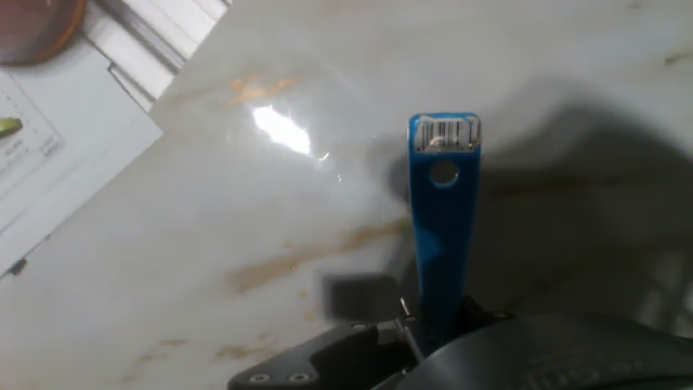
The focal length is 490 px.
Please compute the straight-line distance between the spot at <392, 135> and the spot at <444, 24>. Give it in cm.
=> ~6.4 cm
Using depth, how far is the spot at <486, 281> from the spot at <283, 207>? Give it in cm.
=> ~11.9 cm
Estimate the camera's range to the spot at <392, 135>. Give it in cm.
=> ~26.1 cm
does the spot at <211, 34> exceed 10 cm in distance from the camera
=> yes
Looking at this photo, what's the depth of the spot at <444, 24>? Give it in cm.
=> ~25.7 cm
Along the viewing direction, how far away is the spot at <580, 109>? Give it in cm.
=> ~26.4 cm
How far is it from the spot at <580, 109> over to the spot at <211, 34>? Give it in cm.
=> ~19.9 cm
